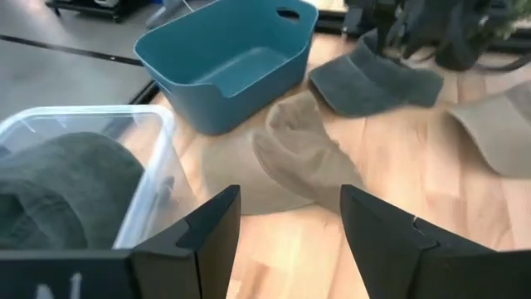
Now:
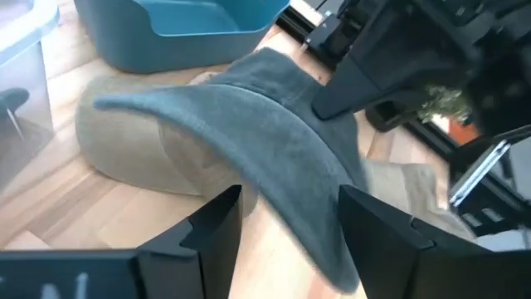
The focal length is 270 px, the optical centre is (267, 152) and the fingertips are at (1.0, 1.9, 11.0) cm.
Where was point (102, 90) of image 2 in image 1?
[211, 155]
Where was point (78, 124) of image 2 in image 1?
[208, 186]
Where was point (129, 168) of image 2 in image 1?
[256, 202]
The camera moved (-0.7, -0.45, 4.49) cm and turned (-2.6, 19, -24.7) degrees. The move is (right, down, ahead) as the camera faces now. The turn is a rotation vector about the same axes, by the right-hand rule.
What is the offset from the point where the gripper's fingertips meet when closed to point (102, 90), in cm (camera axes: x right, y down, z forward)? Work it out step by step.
In image 1: (211, 155)
Lens distortion: small, but the point shifts too little to triangulate reliably
Estimated depth ≈ 27.2 cm
Right of the camera ≈ -16.9 cm
Down from the camera ≈ -6.3 cm
Offset = (right, down, depth) - fingertips = (-16.9, -6.3, 27.2) - (1.0, 1.9, 11.0) = (-17.9, -8.2, 16.2) cm
Between the fingers? no
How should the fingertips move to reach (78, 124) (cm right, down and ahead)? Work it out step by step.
In image 1: (208, 186)
Lens distortion: small, but the point shifts too little to triangulate reliably
Estimated depth ≈ 25.5 cm
Right of the camera ≈ -18.1 cm
Down from the camera ≈ -2.6 cm
Offset = (right, down, depth) - fingertips = (-18.1, -2.6, 25.5) - (1.0, 1.9, 11.0) = (-19.1, -4.5, 14.5) cm
Between the fingers? no
